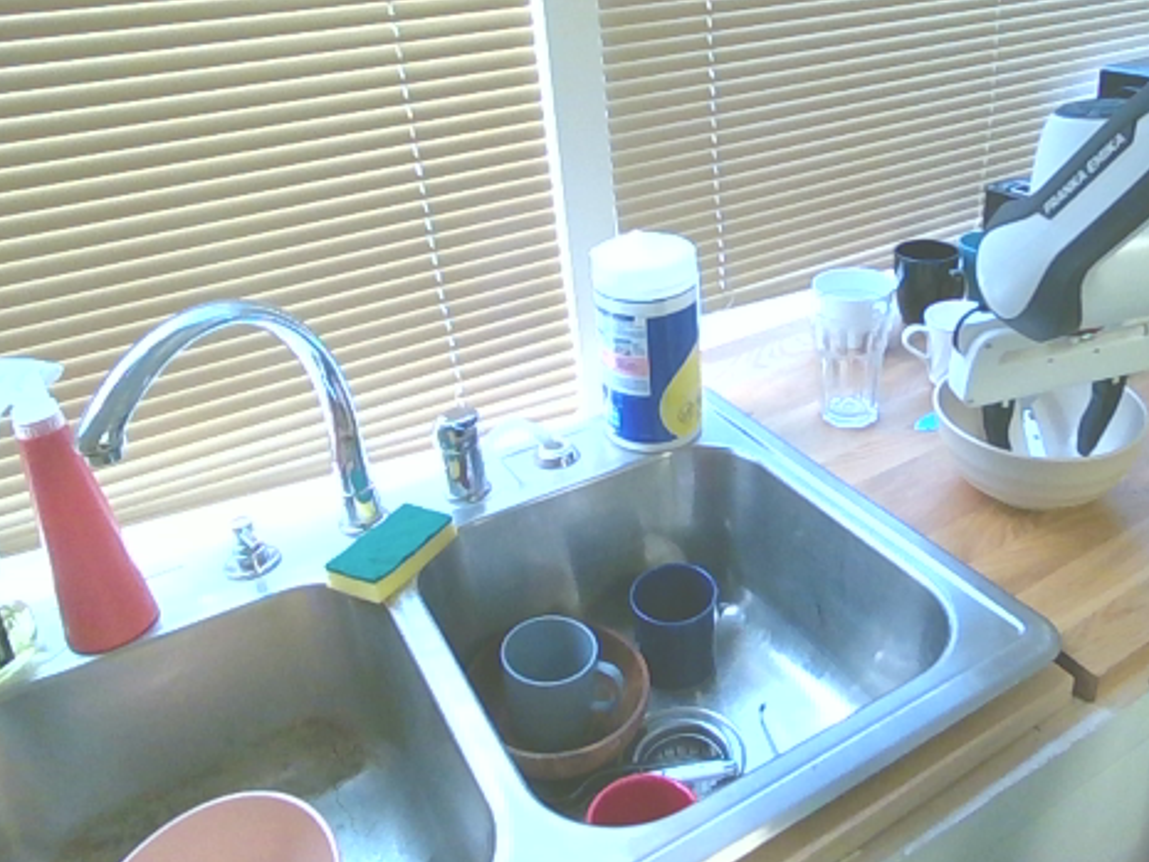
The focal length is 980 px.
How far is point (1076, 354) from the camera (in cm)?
82.6
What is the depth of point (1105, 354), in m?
0.833
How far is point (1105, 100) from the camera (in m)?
0.735
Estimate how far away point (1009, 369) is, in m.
0.818
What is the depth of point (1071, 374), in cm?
83.6
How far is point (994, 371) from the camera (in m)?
0.816
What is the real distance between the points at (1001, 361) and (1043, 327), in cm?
17.0
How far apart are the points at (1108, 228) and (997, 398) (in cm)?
28.9
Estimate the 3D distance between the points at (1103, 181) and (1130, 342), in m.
0.314
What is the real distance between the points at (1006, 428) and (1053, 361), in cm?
7.6
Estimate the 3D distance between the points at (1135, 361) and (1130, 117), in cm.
36.6
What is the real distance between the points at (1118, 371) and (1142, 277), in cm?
22.8
